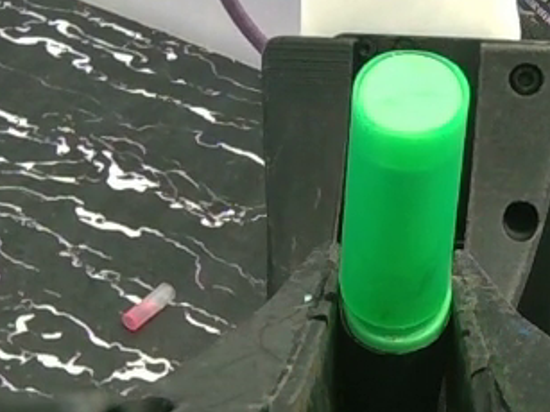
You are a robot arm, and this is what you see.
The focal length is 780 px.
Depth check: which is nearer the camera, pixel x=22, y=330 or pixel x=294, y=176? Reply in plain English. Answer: From the camera's viewpoint, the closer of pixel x=22, y=330 and pixel x=294, y=176 is pixel x=294, y=176.
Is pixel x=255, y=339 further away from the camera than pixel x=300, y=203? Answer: Nope.
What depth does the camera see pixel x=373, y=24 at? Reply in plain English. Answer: Pixel x=373, y=24 sits 20.0 cm from the camera.
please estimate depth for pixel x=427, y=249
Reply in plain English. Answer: Pixel x=427, y=249 appears at a camera distance of 10.5 cm.
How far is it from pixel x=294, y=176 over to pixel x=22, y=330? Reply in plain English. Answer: Between pixel x=294, y=176 and pixel x=22, y=330, the distance is 39.1 cm.
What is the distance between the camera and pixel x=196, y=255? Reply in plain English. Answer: Along the camera's viewing axis, pixel x=196, y=255 is 60.3 cm out.
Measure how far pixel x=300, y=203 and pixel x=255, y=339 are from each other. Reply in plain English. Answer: A straight line from pixel x=300, y=203 to pixel x=255, y=339 would be 7.9 cm long.
